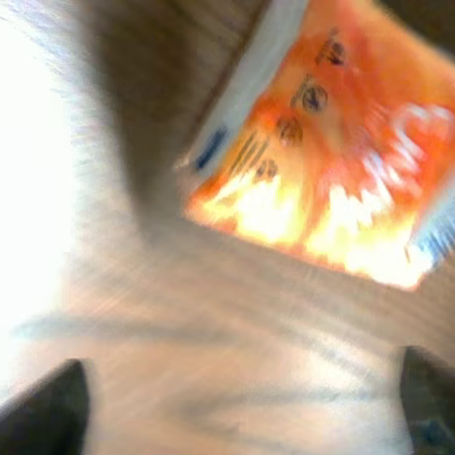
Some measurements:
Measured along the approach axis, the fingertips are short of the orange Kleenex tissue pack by 0.011 metres.
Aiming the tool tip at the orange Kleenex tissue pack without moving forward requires 0.025 metres to the right and 0.051 metres up.
